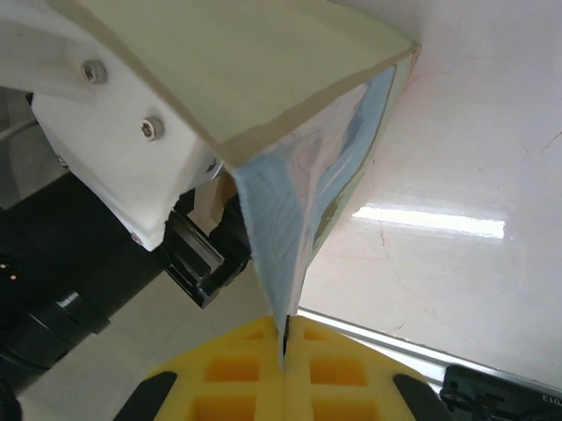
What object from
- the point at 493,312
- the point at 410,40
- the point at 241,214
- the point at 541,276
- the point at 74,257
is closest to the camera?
the point at 74,257

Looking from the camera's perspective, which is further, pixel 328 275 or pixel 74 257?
pixel 328 275

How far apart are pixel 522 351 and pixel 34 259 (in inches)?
14.72

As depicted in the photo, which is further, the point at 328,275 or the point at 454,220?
the point at 328,275

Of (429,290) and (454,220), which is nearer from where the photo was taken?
(454,220)

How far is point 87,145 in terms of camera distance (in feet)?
0.32

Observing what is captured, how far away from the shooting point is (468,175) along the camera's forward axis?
10.71 inches

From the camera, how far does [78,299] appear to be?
118 mm

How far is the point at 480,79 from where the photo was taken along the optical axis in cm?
24.2

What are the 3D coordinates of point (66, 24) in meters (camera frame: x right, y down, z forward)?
(-0.048, -0.042, 0.076)

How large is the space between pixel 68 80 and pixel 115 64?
15mm

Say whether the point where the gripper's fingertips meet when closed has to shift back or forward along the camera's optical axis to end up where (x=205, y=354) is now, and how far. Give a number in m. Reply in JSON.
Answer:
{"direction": "back", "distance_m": 0.023}

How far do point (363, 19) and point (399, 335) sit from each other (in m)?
0.31

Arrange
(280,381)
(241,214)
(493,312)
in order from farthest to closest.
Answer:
(493,312)
(241,214)
(280,381)

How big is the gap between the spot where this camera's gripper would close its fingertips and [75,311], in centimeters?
7.6

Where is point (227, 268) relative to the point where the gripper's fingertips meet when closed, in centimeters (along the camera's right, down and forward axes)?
(-2.3, -0.9, 5.0)

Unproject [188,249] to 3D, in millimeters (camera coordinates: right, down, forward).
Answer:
(-34, 14, 128)

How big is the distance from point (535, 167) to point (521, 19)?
3.95 inches

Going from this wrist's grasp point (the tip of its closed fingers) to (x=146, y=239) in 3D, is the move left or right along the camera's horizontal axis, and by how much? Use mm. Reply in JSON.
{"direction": "left", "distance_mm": 46}

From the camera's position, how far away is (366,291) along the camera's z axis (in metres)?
0.37

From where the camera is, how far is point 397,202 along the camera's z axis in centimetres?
31.1

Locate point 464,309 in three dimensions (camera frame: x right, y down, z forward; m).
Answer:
(0.173, 0.092, 0.319)

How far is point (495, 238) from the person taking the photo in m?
0.28

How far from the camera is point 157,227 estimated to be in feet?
0.35

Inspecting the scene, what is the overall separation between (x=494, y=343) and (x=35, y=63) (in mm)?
384

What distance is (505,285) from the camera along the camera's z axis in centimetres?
29.1

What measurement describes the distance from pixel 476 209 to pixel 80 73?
28.8 centimetres
